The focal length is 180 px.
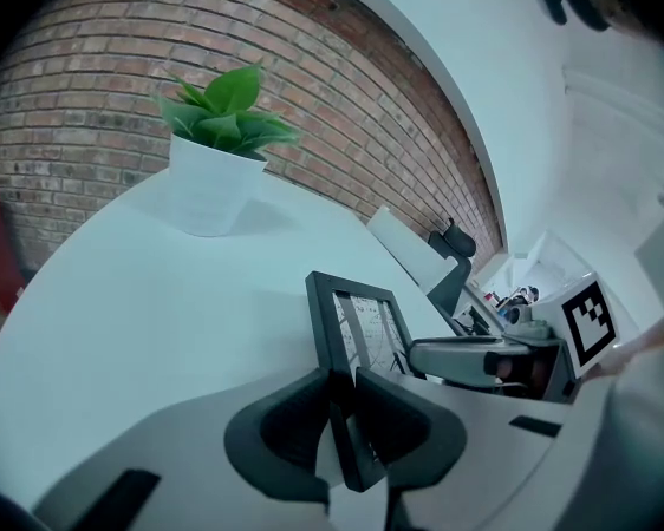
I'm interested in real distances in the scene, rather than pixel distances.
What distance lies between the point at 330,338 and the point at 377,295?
0.064 m

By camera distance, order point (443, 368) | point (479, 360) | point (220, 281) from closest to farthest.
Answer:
point (479, 360), point (443, 368), point (220, 281)

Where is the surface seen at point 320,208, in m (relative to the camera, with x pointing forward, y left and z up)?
(0.544, 0.035, 0.178)

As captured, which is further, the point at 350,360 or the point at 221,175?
the point at 221,175

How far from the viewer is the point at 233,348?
0.113 m

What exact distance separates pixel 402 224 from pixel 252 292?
0.550 m

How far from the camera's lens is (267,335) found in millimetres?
136

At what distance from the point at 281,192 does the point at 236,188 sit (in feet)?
1.088

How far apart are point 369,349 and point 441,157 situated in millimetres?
1071

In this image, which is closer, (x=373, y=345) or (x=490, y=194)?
(x=373, y=345)

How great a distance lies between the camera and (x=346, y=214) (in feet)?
2.224

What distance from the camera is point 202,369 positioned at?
9.0 cm

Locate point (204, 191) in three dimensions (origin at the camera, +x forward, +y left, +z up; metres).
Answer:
(0.147, 0.121, 0.072)

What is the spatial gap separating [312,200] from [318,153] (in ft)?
0.666

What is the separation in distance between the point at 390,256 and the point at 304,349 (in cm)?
43.4

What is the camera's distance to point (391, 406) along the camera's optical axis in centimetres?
6.5

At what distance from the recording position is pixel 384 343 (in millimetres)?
137

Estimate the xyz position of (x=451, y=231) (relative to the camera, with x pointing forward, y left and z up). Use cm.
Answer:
(98.4, -74.4, 22.1)

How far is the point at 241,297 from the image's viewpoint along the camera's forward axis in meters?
0.152

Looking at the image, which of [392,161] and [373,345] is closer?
[373,345]

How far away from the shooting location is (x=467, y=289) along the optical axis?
118.0 cm

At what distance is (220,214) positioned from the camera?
175 millimetres

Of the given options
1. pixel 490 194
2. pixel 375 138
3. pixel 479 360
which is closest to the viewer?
pixel 479 360
